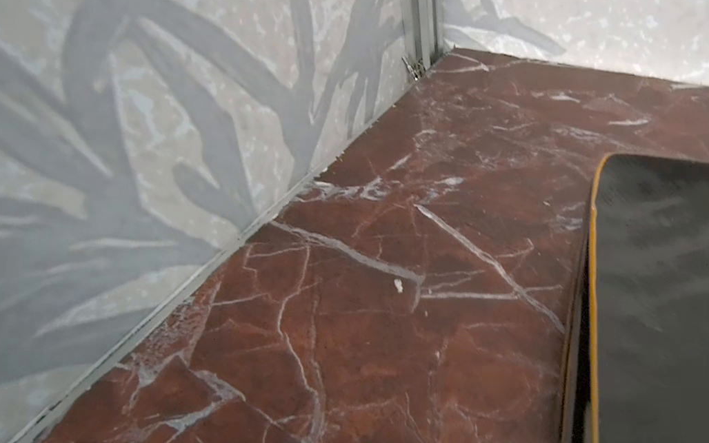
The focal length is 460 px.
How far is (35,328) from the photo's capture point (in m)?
0.28

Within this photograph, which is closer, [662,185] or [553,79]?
[662,185]

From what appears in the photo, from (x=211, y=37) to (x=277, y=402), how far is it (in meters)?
0.22

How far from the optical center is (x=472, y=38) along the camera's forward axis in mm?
489

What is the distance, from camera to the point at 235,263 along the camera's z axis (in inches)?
10.97

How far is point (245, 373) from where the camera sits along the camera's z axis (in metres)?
0.22

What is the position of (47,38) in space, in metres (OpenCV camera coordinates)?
(-0.138, -0.080, 0.256)

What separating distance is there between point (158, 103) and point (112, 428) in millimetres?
169

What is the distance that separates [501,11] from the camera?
1.489 ft

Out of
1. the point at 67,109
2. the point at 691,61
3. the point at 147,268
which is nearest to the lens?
the point at 67,109

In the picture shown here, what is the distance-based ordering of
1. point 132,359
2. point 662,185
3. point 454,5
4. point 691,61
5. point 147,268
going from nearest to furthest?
1. point 662,185
2. point 132,359
3. point 147,268
4. point 691,61
5. point 454,5

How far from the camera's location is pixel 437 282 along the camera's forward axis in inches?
9.42

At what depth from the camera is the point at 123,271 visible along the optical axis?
310 mm

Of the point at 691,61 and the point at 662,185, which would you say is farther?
the point at 691,61

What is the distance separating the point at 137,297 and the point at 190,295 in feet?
0.22

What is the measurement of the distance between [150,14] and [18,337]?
17.0cm

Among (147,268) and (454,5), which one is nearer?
(147,268)

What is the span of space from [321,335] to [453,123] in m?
0.20

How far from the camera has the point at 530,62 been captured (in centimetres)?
41.4

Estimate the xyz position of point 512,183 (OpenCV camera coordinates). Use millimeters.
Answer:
(104, -23, 289)

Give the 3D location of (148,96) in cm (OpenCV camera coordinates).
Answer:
(-11.2, -6.7, 29.9)

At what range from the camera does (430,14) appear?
47.3 centimetres

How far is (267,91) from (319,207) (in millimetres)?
111
